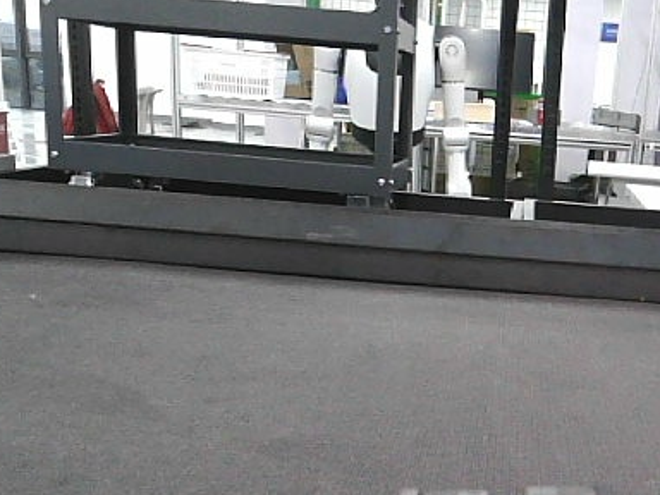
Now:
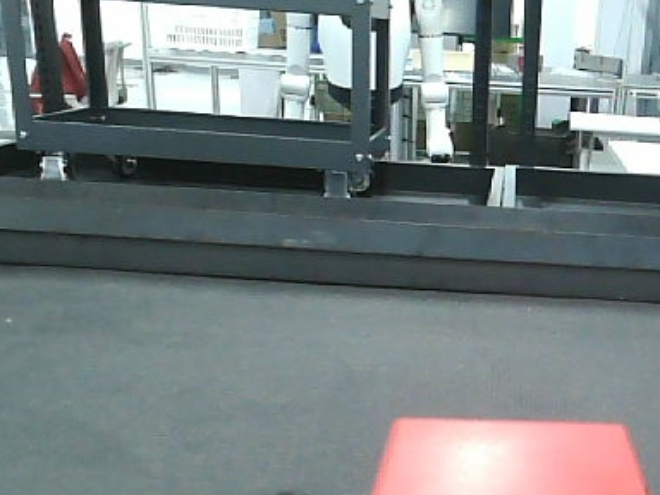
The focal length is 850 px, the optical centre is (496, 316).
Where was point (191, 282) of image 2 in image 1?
[214, 274]
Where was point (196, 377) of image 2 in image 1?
[217, 347]
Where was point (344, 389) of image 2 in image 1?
[364, 361]
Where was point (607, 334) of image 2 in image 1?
[628, 327]
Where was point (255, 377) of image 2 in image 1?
[275, 349]
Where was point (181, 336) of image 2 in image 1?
[202, 314]
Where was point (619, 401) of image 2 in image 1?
[641, 380]
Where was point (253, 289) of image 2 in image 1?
[274, 281]
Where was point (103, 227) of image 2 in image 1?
[130, 219]
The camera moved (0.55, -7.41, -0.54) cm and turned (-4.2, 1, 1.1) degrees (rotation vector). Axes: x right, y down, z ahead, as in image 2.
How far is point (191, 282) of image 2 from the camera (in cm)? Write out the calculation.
In image 1: (214, 274)
Lens distortion: small
Corrected for the turn = (214, 274) rotated by (4.2, -1, -1.1) degrees = (194, 216)
Shift in y = 216 - 282 = -66 px
Pixels from centre = 216 - 316 = -100 px
Depth = (focal length * move down - pixels from centre * move ahead) / shift = (850 * (-7.41) - (-100) * (-0.54)) / (-66) = (-6298.5 - 54) / (-66) = -6352.5 / (-66) = 96.2 cm
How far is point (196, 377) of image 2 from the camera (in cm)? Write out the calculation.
In image 1: (217, 347)
Lens distortion: small
Corrected for the turn = (217, 347) rotated by (4.2, -1, -1.1) degrees = (201, 290)
Shift in y = 290 - 377 = -87 px
Pixels from centre = 290 - 316 = -26 px
Depth = (focal length * move down - pixels from centre * move ahead) / shift = (850 * (-7.41) - (-26) * (-0.54)) / (-87) = (-6298.5 - 14.04) / (-87) = -6312.54 / (-87) = 72.6 cm
